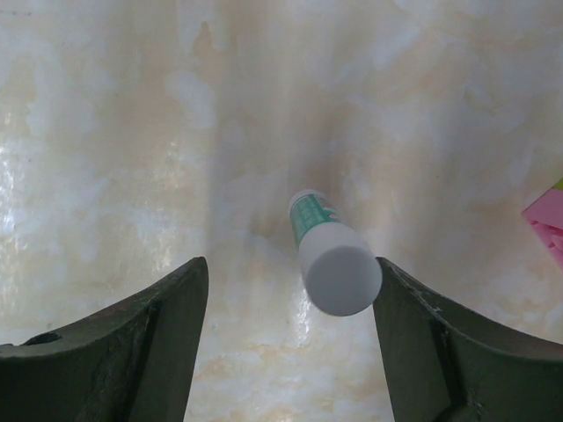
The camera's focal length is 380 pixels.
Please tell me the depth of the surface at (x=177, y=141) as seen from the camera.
Somewhere near 165 millimetres.
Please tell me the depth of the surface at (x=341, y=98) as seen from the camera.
Somewhere near 164 millimetres.
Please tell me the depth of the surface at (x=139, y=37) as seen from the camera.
Somewhere near 156 millimetres.
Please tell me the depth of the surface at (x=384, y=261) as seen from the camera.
Somewhere near 141 millimetres.
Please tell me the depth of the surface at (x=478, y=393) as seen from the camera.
Somewhere near 61 millimetres.
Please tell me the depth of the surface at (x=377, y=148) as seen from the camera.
Somewhere near 170 millimetres.
